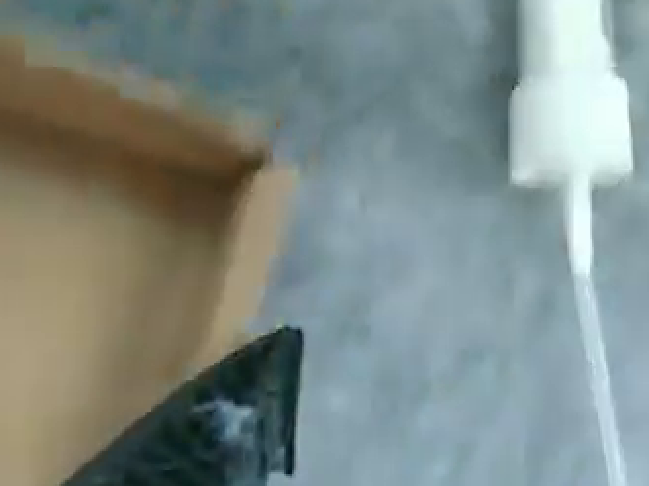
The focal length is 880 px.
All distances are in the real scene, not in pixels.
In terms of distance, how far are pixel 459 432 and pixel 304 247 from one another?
0.047 m

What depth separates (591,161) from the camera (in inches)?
6.58

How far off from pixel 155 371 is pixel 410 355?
0.048 metres

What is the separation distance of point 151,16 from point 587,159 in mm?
89

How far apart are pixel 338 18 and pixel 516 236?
0.056m

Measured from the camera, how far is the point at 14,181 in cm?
16.6

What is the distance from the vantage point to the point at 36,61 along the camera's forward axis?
13.6 centimetres

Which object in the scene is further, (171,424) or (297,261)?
(297,261)

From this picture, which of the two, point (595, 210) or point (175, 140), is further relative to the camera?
point (595, 210)

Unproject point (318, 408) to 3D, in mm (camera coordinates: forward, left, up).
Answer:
(171, 1, -32)

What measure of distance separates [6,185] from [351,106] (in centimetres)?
6.6

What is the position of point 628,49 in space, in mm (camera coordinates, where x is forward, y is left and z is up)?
(179, -63, 40)

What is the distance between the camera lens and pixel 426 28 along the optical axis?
6.92 inches

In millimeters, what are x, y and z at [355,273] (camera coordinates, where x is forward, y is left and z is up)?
(173, -6, -6)

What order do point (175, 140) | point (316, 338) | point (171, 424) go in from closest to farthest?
1. point (171, 424)
2. point (175, 140)
3. point (316, 338)

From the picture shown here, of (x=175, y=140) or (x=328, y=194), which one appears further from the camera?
(x=328, y=194)

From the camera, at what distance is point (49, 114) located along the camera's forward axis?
0.530 ft

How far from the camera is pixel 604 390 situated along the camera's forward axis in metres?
0.176

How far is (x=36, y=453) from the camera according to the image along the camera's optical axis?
16.6 centimetres

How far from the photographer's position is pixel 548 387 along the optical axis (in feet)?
0.574

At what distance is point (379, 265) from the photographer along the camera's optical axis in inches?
6.82

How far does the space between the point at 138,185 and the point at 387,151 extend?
0.158 feet

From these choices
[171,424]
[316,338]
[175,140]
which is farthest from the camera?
[316,338]
